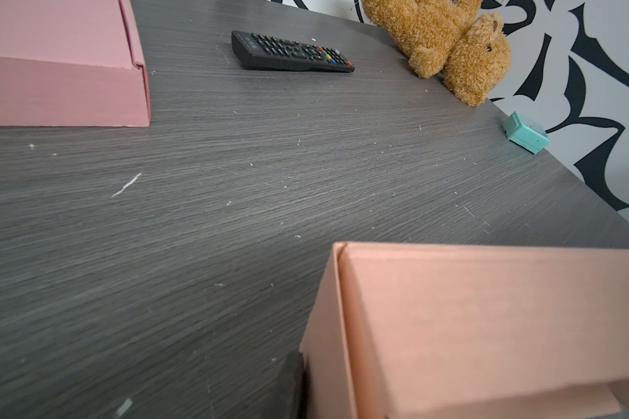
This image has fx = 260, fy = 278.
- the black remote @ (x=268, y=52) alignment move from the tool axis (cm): left 5 / up 11
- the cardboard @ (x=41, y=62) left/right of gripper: left
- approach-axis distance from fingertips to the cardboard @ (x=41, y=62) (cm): 11
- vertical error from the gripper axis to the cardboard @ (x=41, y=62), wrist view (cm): up 10
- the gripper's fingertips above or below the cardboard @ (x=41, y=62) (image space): below
